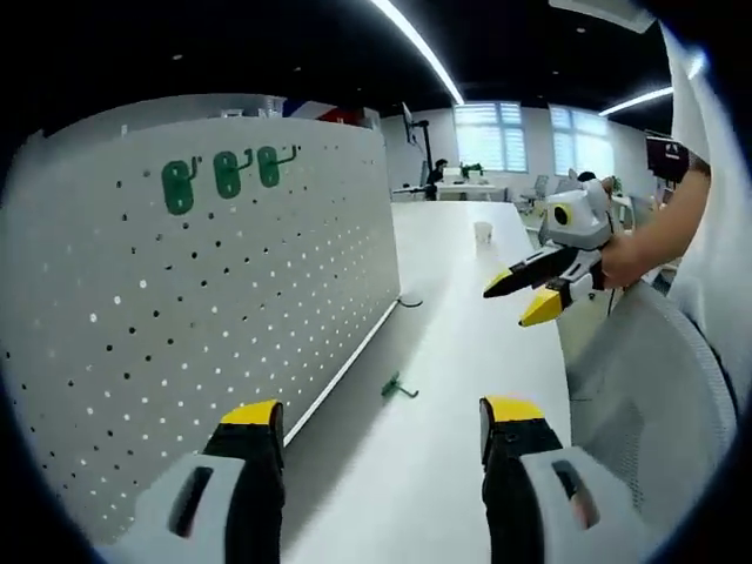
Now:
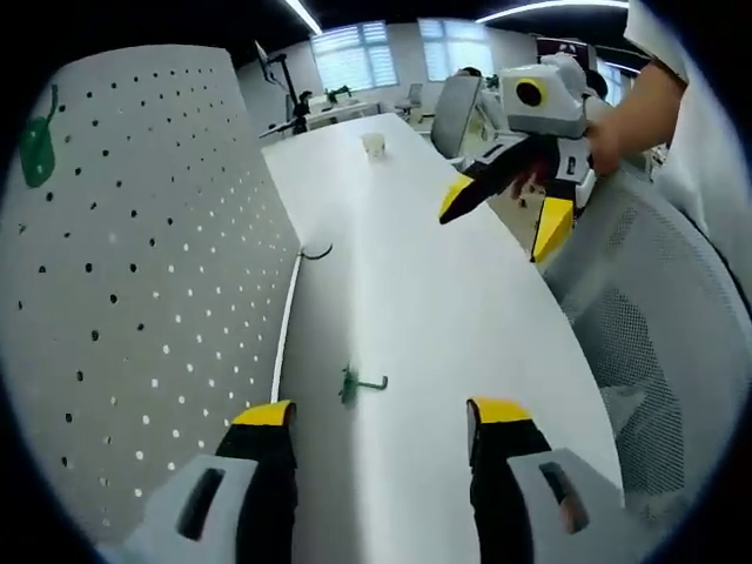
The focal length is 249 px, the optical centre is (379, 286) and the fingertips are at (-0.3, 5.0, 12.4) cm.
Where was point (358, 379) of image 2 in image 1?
[400, 387]
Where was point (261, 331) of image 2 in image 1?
[335, 350]
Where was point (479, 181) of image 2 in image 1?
[516, 275]
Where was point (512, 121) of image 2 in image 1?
[551, 235]
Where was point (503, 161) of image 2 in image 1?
[538, 265]
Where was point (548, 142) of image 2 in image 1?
[574, 255]
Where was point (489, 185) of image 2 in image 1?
[524, 279]
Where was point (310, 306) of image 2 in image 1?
[388, 336]
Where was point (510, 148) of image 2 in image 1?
[546, 255]
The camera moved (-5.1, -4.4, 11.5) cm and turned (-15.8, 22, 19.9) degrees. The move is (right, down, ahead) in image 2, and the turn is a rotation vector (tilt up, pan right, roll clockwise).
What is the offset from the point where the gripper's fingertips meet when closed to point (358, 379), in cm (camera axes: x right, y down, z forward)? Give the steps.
Same point in image 1: (400, 387)
Lens distortion: small
Corrected for the turn = (400, 387) rotated by (15.8, -22, -19.9) degrees = (326, 319)
Parallax in y = 319 − 379 = -60 px
Pixels from centre = 319 − 286 = 33 px
Depth = (focal length × move down − pixels from centre × move ahead) ÷ parallax = (249 × (-4.4) − 33 × 11.5) ÷ (-60) = (-1095.6 − 379.5) ÷ (-60) = -1475.1 ÷ (-60) = 24.6 cm
Right of the camera ≈ -2.1 cm
Down from the camera ≈ 9.7 cm
Offset = (right, down, depth) − fingertips = (-2.1, 9.7, 24.6) − (-0.3, 5.0, 12.4) = (-1.8, 4.7, 12.2) cm
Between the fingers? no
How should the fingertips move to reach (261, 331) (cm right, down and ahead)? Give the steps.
Same point in image 1: (335, 350)
Lens distortion: too large to triangulate
Estimated depth ≈ 25.0 cm
Right of the camera ≈ -13.0 cm
Down from the camera ≈ 5.0 cm
Offset = (right, down, depth) − fingertips = (-13.0, 5.0, 25.0) − (-0.3, 5.0, 12.4) = (-12.7, 0.0, 12.6) cm
Between the fingers? no
